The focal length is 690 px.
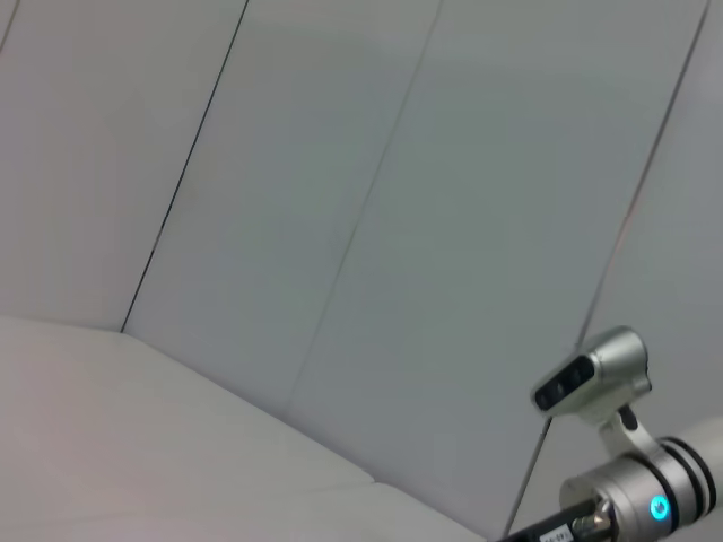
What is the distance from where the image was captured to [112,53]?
1048mm

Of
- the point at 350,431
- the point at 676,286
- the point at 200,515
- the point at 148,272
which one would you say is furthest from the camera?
the point at 148,272

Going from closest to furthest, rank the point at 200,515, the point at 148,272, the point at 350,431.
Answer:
the point at 200,515
the point at 350,431
the point at 148,272

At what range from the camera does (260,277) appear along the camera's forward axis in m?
1.119

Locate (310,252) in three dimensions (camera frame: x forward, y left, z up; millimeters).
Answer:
(1081, 68, 37)

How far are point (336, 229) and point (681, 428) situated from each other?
544mm

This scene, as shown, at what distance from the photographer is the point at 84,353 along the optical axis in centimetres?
101.0

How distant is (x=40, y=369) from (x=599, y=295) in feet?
2.303

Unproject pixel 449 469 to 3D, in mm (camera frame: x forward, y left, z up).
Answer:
(919, -127, -258)

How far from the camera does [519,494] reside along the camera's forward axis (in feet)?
2.851

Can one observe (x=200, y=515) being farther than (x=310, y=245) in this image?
No

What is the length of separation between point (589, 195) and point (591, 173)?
3.0cm

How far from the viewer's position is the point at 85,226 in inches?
43.54

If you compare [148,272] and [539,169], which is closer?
[539,169]

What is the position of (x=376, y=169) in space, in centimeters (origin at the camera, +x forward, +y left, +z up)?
(104.9, -3.5, 16.2)

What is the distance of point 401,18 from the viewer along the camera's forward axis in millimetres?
1073

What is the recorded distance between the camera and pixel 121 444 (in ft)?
2.370

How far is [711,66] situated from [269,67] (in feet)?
2.214

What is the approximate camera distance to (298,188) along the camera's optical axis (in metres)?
1.113

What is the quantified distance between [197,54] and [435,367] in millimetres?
660

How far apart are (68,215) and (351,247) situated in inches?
17.47

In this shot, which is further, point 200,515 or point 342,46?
point 342,46

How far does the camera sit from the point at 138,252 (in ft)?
3.940
